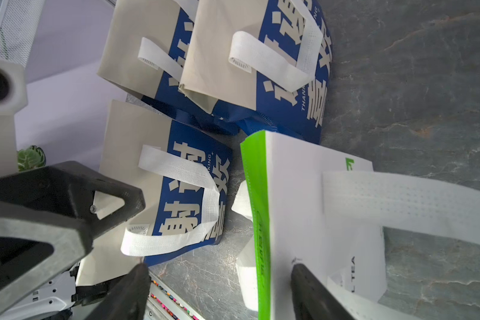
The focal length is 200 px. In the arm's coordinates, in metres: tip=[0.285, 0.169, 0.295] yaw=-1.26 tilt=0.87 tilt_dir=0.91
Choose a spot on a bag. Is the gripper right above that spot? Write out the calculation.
Bag: at (181, 178)
Going straight down, the gripper lands at: (318, 231)
Error right in the image: about -0.119 m
Error up in the image: about 0.064 m
Image right, in the arm's axes = (cos(yaw), sin(yaw)) = (cos(-1.26), sin(-1.26)) = (0.306, -0.952)
Image up, in the arm's axes = (-sin(yaw), cos(yaw)) = (0.952, 0.306)
Move = error right * image right + error up * image up = -0.119 * (0.306, -0.952) + 0.064 * (0.952, 0.306) = (0.025, 0.133) m
Goal = tip + move = (0.285, 0.169) + (0.025, 0.133) = (0.310, 0.302) m
Distance to move = sqrt(0.025^2 + 0.133^2) = 0.135 m
Lined up (within 0.02 m)? 0.135 >= 0.02, so no
